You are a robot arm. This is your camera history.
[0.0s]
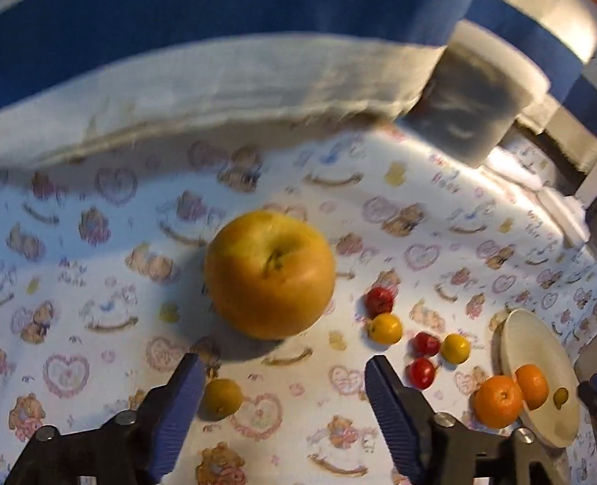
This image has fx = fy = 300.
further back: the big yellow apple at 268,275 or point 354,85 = The big yellow apple at 268,275
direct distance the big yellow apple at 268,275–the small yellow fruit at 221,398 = 7.6 cm
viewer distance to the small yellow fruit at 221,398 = 14.8 cm
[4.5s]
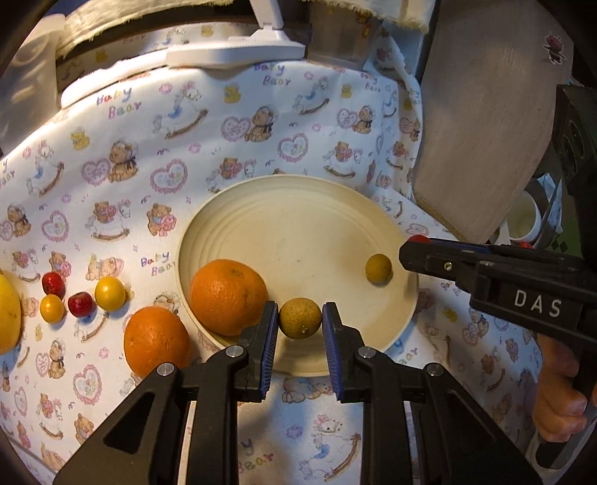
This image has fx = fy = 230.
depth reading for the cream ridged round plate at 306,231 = 21.2 cm
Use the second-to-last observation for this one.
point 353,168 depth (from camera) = 19.9 cm
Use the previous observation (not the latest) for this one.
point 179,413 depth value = 7.4 cm
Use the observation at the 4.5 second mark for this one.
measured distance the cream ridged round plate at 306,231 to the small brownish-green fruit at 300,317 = 11.3 cm
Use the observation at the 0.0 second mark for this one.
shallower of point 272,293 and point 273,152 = Point 272,293
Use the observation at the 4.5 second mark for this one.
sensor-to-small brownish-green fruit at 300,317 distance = 11.1 cm
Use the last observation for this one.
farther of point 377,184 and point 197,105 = Point 377,184
